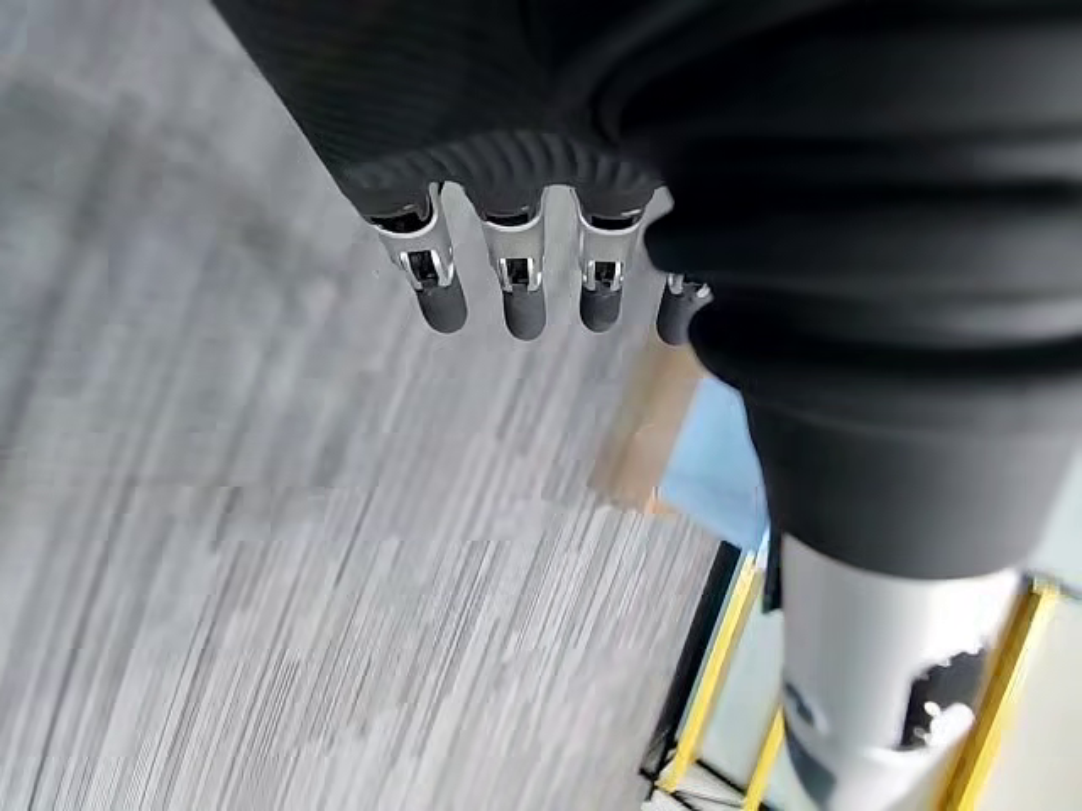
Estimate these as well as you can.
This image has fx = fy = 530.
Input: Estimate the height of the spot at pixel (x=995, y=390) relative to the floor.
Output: 57.3 cm.
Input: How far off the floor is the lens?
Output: 57.3 cm.
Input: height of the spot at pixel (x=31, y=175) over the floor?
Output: 0.0 cm.
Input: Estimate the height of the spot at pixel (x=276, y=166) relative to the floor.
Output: 0.0 cm.
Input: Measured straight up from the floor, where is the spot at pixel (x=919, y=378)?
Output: 56.7 cm.
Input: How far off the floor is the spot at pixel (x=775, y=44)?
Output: 54.8 cm.
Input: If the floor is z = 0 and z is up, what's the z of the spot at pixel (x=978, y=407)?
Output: 57.2 cm.
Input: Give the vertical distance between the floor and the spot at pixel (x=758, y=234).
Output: 55.0 cm.
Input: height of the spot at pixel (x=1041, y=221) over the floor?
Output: 57.1 cm.
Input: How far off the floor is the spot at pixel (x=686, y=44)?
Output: 53.9 cm.
